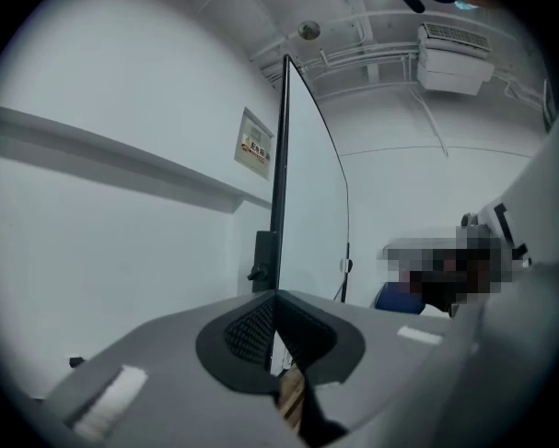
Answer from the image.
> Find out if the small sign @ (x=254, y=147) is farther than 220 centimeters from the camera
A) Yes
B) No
B
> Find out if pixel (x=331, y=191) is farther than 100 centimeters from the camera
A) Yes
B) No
B
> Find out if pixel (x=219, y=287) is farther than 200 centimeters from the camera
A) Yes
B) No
B
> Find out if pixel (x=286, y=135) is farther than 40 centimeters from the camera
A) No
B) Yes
A
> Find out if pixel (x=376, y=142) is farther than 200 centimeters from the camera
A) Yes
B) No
B
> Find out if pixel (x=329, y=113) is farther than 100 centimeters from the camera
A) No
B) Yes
B
